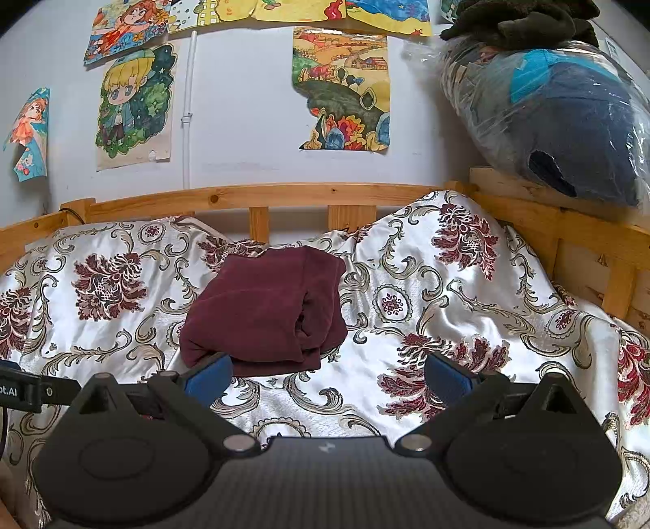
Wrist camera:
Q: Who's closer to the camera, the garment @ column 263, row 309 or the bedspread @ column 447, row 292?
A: The garment
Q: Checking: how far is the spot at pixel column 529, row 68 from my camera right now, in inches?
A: 13.8 inches
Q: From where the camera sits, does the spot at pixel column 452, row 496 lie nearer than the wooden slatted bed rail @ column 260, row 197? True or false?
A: True
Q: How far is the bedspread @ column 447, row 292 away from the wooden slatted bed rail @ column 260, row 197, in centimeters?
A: 46.4 centimeters
